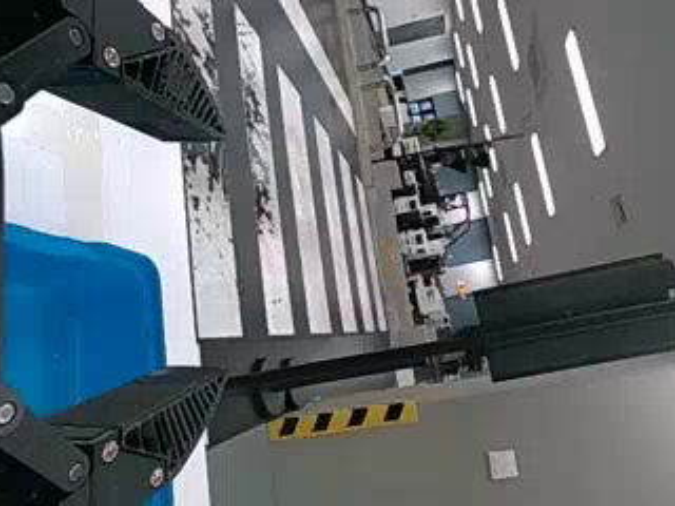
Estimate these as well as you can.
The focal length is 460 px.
How far away from the viewer does the surface at (494,460) sit in centimeters? Leave out the unit.
206
Quick check: how far is the surface at (494,460) from the surface at (239,277) in centimeters? Leave out the unit.
156
how far the surface at (26,119) from the surface at (355,416)
Use centimeters. Leave out the unit.
212
